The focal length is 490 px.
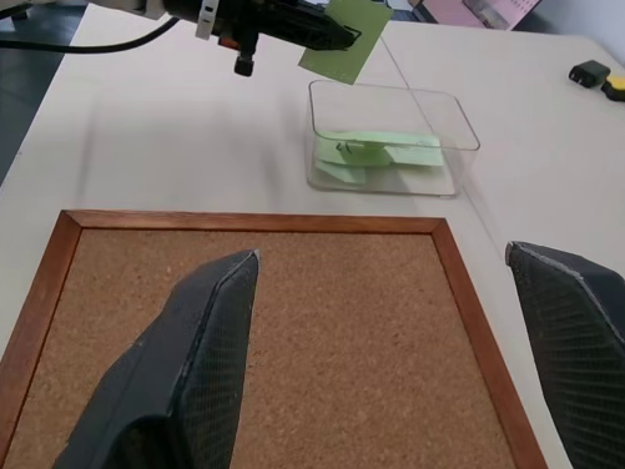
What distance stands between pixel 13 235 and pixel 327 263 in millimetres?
219

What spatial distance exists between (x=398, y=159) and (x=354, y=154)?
0.131 ft

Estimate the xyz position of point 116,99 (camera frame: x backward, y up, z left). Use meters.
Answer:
(-0.485, 0.134, 0.193)

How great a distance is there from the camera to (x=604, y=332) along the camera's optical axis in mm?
67

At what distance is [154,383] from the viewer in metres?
0.06

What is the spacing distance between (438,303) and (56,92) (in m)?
0.41

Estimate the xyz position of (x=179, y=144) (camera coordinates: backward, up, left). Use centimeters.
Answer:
(-44.6, 8.2, 12.0)

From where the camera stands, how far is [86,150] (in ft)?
1.39

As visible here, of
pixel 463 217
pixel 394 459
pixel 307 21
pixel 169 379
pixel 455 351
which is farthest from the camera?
pixel 463 217

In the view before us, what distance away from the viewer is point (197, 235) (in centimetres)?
36.0

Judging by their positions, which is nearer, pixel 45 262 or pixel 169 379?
pixel 169 379

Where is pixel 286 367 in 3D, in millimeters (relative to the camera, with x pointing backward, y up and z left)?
(-294, -78, 15)

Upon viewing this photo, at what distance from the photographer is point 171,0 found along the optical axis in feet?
1.10

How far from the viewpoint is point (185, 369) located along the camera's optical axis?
0.210ft

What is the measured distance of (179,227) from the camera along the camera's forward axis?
36.2 cm

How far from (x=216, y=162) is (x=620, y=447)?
1.315 ft

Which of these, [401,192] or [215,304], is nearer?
[215,304]

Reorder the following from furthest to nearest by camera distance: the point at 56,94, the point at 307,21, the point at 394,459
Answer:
the point at 56,94, the point at 307,21, the point at 394,459

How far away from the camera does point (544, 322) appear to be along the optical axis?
0.09 metres

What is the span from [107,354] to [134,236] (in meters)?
0.10

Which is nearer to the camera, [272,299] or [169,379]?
[169,379]

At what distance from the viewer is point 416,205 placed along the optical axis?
16.97 inches

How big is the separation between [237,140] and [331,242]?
0.15 meters
